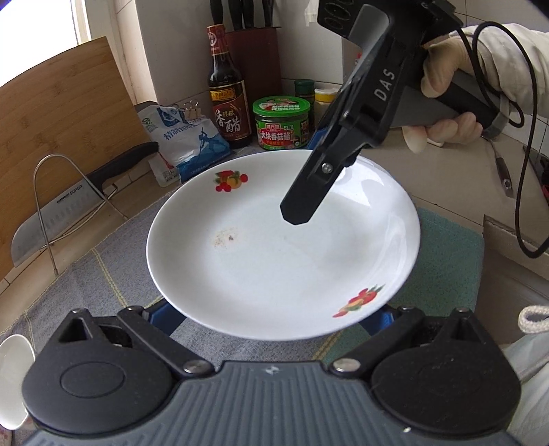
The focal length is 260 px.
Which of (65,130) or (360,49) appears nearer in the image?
(65,130)

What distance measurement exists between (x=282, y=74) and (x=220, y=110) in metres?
0.185

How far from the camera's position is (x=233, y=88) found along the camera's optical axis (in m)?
0.395

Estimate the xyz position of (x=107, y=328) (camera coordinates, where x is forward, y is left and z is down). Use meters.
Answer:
(0.079, 0.064, 0.038)

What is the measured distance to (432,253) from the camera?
24.3 centimetres

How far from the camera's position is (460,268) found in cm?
22.2

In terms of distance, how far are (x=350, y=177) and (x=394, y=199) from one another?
48 millimetres

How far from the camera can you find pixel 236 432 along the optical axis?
0.038 meters

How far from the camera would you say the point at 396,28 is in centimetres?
9.2

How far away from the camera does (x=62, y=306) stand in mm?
233

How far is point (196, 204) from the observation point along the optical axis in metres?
0.194

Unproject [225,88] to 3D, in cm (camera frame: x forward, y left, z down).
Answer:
(39.1, 7.9, -24.6)

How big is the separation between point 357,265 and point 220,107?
389 millimetres

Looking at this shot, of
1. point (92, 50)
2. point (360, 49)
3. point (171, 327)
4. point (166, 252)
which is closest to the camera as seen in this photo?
point (171, 327)

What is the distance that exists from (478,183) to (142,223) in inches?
21.69

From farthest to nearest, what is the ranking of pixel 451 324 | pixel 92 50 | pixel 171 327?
pixel 92 50 > pixel 171 327 > pixel 451 324

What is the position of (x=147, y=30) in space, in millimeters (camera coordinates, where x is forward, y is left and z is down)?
(315, 225, -364)

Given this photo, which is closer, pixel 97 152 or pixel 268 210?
pixel 268 210

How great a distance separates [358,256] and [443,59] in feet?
0.481

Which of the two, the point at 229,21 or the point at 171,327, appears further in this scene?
the point at 229,21

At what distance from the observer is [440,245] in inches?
9.79

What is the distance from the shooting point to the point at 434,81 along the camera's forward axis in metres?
0.120

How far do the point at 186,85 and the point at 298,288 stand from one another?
47.9 centimetres
